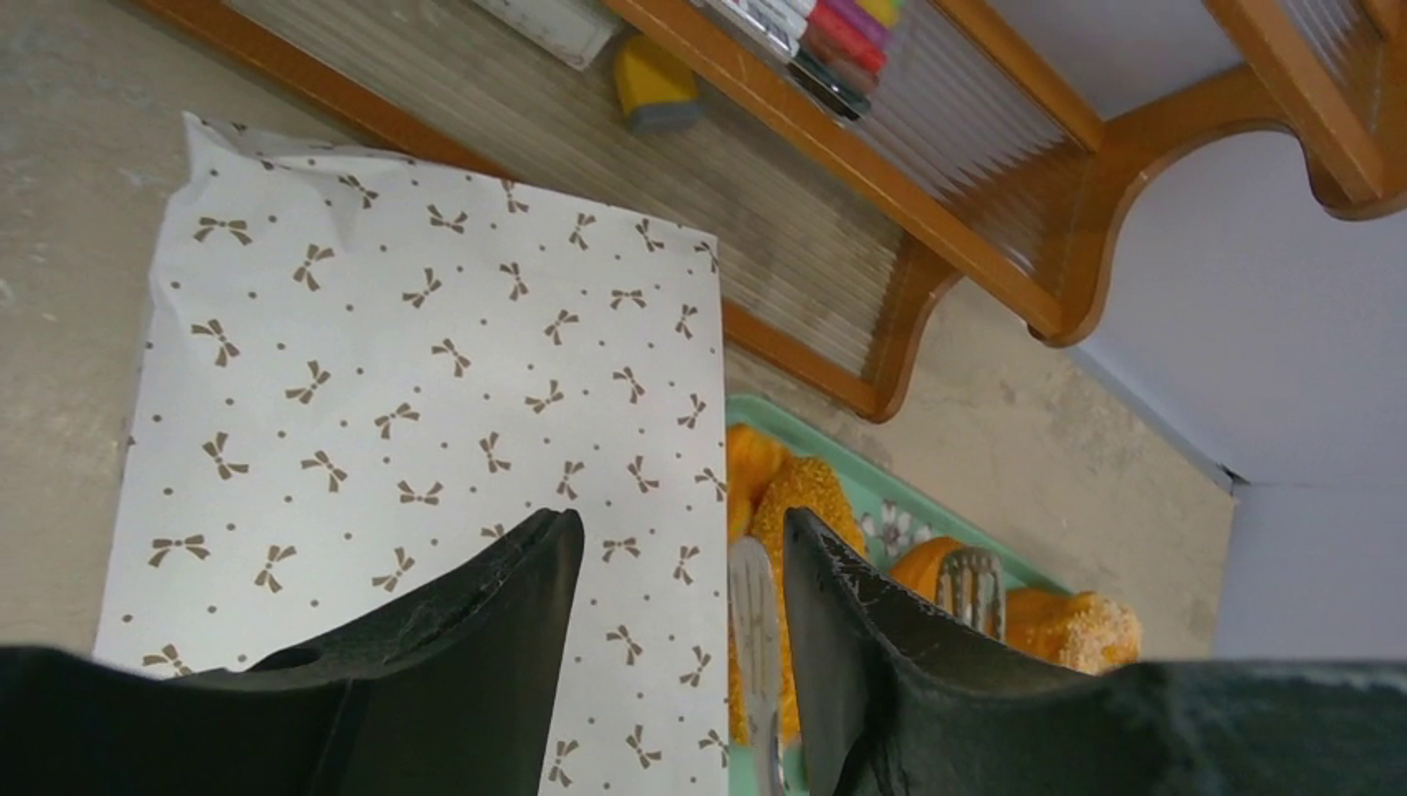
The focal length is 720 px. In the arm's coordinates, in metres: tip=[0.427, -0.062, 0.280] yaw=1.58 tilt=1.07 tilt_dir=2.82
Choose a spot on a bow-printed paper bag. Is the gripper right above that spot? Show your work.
Bow-printed paper bag: at (432, 365)
Going straight down, the gripper lands at: (473, 508)
Error right in the image ~ -0.018 m
Error up in the image ~ 0.061 m
Image right, in the arm's axes = (cos(yaw), sin(yaw)) = (cos(1.58), sin(1.58)) = (-0.009, 1.000)
Image up, in the arm's axes = (-sin(yaw), cos(yaw)) = (-1.000, -0.009)
Move = error right * image right + error up * image up = -0.018 * (-0.009, 1.000) + 0.061 * (-1.000, -0.009) = (-0.061, -0.019) m
Goal = tip + move = (0.427, -0.062) + (-0.061, -0.019) = (0.366, -0.081) m
Length of the move = sqrt((-0.061)**2 + (-0.019)**2) = 0.064 m
Lined up (within 0.02 m)? 0.064 >= 0.02, so no
